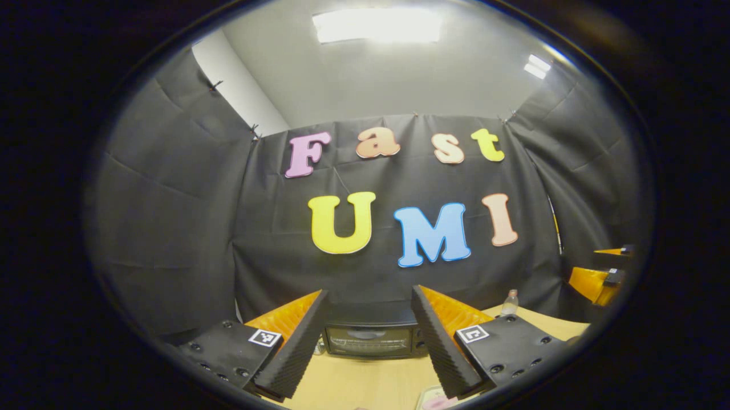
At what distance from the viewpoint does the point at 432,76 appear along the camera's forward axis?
1.71 meters

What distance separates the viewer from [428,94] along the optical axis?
203.0cm

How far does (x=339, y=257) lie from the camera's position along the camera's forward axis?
0.83 m

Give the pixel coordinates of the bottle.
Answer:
(510,302)

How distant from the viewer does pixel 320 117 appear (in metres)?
2.68

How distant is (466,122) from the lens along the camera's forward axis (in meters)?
1.09

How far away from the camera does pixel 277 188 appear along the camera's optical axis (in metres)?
1.05

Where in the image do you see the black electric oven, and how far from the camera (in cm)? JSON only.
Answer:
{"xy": [369, 340], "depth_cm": 43.5}

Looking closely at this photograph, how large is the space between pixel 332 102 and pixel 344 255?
2.66 metres

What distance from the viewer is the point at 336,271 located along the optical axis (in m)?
0.81

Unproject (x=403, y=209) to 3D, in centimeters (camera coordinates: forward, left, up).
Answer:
(89.1, -18.9, -0.9)

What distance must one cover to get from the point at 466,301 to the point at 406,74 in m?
2.80

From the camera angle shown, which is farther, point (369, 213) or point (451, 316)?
point (369, 213)

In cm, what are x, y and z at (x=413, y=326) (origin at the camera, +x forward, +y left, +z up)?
(42.1, -14.2, -40.3)

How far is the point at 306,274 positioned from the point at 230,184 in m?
0.81

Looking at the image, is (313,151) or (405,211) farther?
(313,151)

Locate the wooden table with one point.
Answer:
(365,381)

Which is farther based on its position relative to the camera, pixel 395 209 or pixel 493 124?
pixel 493 124

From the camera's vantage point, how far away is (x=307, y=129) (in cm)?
125.3

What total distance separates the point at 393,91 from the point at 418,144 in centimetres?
178.4
